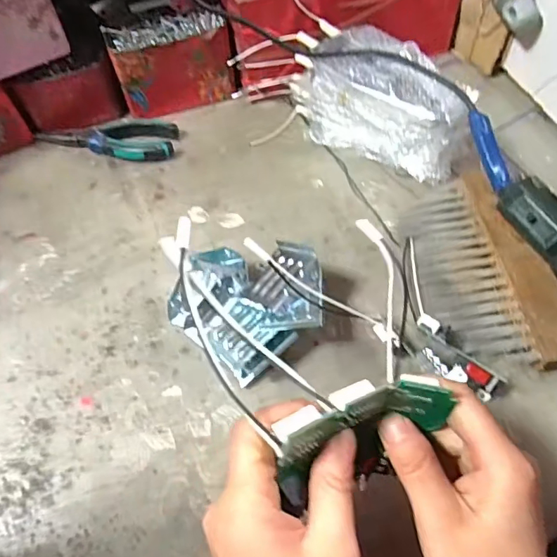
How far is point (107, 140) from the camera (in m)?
0.531
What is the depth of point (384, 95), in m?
0.447
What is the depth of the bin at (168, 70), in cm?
55.4
